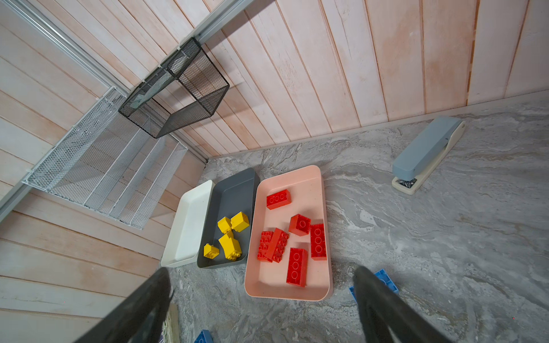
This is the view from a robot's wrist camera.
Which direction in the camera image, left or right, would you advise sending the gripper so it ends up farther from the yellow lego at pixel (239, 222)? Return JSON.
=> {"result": "right"}
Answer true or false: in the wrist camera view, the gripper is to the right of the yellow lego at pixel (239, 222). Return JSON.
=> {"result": "true"}
